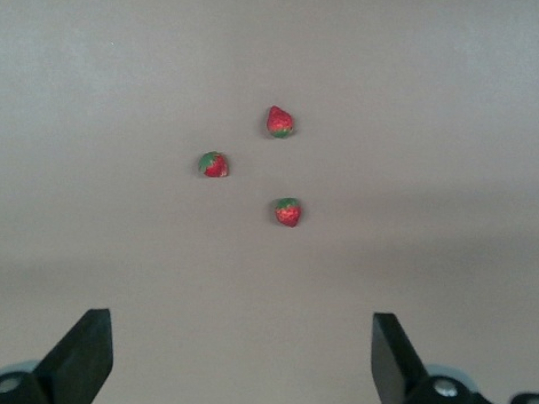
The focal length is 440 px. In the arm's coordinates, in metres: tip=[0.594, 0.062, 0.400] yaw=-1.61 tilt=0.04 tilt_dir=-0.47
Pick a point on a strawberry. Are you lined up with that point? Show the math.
Strawberry: at (212, 164)
Where the gripper would land: (259, 180)
Gap right in the image ≈ -0.056 m
Gap up in the image ≈ 0.024 m
Image right, in the arm's axes = (cos(yaw), sin(yaw)) = (cos(-1.61), sin(-1.61)) = (-0.039, -0.999)
Image up, in the arm's axes = (-sin(yaw), cos(yaw)) = (0.999, -0.039)
Move = gap right × image right + gap up × image up = -0.056 × (-0.039, -0.999) + 0.024 × (0.999, -0.039) = (0.026, 0.055) m
Target = tip + move = (0.594, 0.062) + (0.026, 0.055) = (0.620, 0.117) m
Distance to move = √(0.026² + 0.055²) = 0.061 m
Lined up (within 0.02 m)? 0.061 ≥ 0.02, so no
